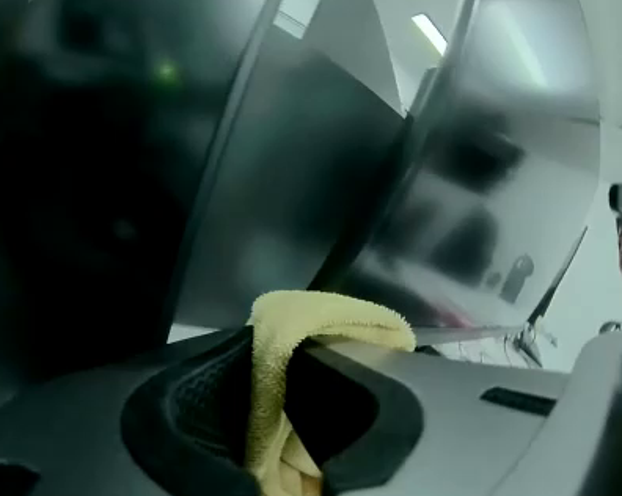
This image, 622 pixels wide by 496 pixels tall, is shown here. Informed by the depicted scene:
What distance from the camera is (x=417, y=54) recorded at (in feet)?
8.831

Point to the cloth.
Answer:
(324,319)

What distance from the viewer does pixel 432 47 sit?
2.717m

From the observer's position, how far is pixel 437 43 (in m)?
1.935

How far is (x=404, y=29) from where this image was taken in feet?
7.875

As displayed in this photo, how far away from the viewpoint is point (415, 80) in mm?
2915
